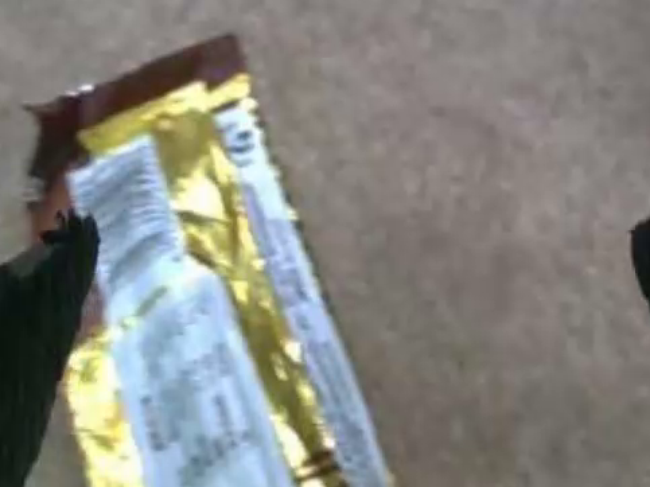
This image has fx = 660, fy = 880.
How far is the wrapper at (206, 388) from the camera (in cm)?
16.4
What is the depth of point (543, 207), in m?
0.208
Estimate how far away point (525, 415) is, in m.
0.182
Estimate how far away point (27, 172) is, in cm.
18.3
